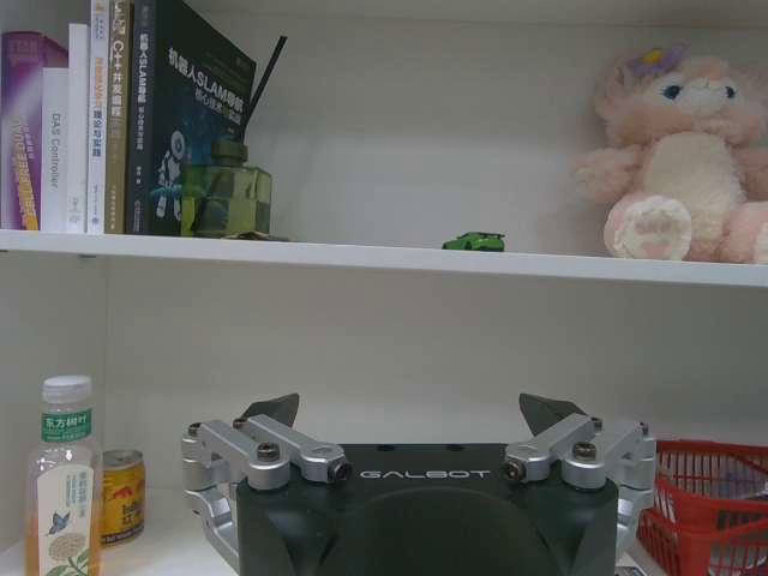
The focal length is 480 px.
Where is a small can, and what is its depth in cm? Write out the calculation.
Location: (121, 496)
Edge pixels: (122, 541), (124, 451)
Span in the image = sqrt((124 - 122)^2 + (541 - 451)^2) = 90 px
Actual span ≈ 9.7 cm
Depth = focal length * actual span / span in the image = 480 * 9.7 / 90 = 51.7 cm
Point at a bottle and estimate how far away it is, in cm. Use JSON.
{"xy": [64, 481], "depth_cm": 44.0}
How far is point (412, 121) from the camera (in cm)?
63.5
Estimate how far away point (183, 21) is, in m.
0.498
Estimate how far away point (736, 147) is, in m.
0.527
